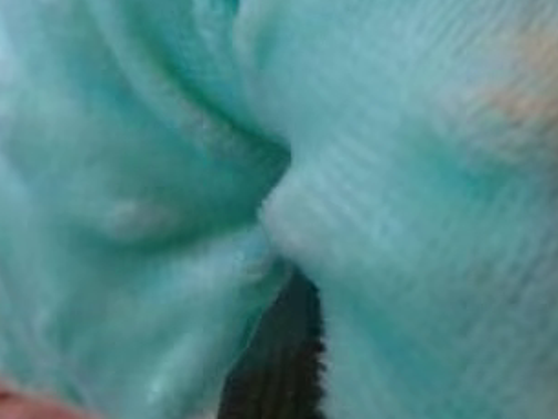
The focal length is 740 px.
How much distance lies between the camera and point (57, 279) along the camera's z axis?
11.2 cm

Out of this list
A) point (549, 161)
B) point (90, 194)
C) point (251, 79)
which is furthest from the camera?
point (90, 194)

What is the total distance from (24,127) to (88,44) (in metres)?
0.017

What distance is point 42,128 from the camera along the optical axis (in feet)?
0.342

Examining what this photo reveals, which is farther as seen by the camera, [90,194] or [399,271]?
[90,194]

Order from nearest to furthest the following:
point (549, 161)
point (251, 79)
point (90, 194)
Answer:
point (549, 161)
point (251, 79)
point (90, 194)

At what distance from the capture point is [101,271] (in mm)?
108

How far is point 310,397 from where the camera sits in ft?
0.205

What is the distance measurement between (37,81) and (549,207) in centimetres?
7.4

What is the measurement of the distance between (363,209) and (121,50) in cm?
4.5

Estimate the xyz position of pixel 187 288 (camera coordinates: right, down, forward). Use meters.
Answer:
(-0.012, 0.010, 0.102)

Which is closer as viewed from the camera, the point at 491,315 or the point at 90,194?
the point at 491,315

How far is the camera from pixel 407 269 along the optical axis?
5.7 centimetres

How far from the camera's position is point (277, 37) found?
70mm

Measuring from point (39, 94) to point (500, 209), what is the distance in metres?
0.071

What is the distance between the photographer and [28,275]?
118 millimetres

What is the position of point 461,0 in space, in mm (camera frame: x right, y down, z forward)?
(14, -16, 56)

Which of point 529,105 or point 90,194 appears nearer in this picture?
point 529,105

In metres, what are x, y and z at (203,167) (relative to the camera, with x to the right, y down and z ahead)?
(-0.009, -0.005, 0.094)

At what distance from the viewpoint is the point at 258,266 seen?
3.70 inches

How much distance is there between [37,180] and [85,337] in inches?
0.97

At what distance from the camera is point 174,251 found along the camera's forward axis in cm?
10.2
